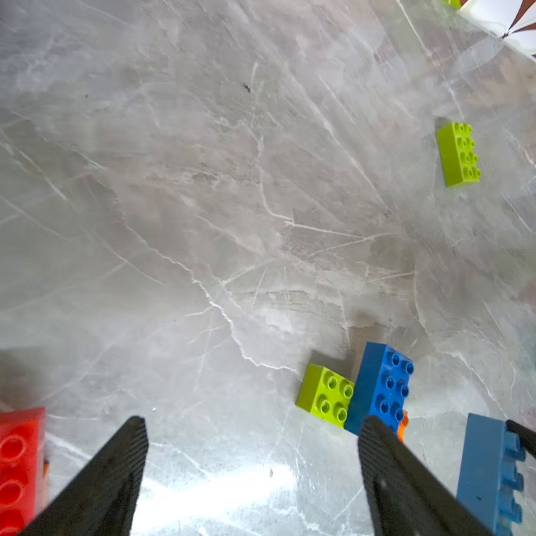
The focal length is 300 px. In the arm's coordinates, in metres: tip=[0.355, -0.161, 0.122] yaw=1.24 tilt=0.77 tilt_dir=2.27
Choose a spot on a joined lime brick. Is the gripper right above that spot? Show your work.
Joined lime brick: pixel (324, 397)
Spot straight below the gripper: (176, 378)
Gap right in the picture ≈ 0.102 m
Gap up in the picture ≈ -0.018 m
Picture right, in the arm's axes = (cos(yaw), sin(yaw)) = (cos(1.24), sin(1.24)) = (0.325, 0.946)
Picture up, in the arm's axes = (-sin(yaw), cos(yaw)) = (-0.946, 0.325)
Move = gap right × picture right + gap up × picture up = 0.102 × (0.325, 0.946) + (-0.018) × (-0.946, 0.325) = (0.050, 0.091) m
Target = tip + move = (0.355, -0.161) + (0.050, 0.091) = (0.405, -0.070) m
Length of the move = √(0.050² + 0.091²) = 0.104 m
Lined up (within 0.02 m)? 0.104 ≥ 0.02, so no
